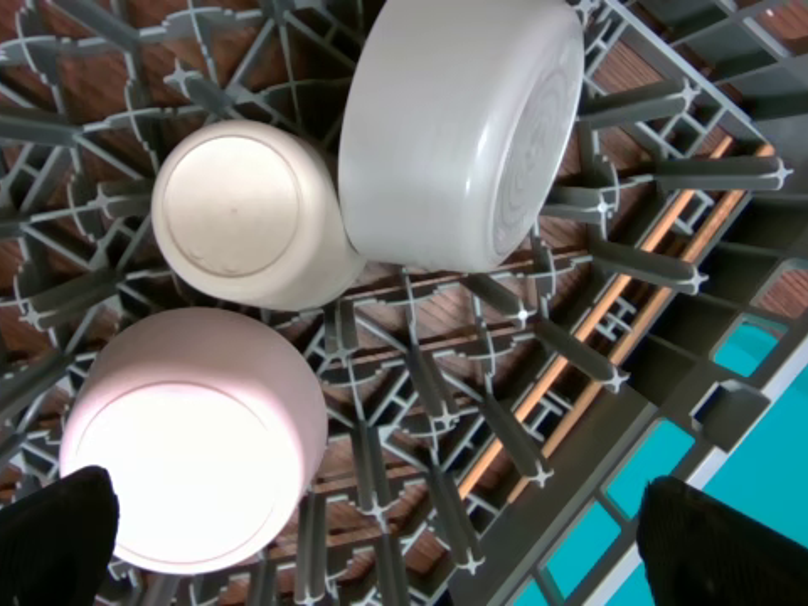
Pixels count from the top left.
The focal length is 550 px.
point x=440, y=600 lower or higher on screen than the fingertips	lower
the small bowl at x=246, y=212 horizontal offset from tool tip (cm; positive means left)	4.2
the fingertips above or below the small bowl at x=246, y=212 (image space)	below
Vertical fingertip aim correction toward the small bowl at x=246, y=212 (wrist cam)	up
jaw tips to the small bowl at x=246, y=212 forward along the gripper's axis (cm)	9.7
